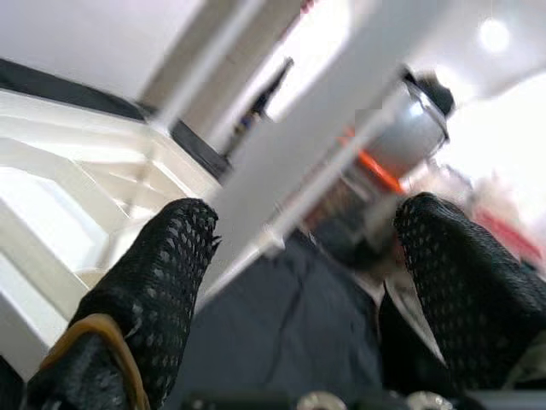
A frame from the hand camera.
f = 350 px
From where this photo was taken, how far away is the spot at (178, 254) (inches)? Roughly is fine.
3 in.
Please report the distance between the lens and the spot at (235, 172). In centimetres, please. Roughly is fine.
Depth: 16 cm.
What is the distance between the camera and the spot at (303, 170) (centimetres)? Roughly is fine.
Roughly 16 cm.
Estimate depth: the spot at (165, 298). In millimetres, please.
The camera is 63 mm from the spot at (165, 298).
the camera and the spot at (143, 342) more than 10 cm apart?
No.
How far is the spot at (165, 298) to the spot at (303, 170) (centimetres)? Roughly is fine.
Straight line: 11 cm.
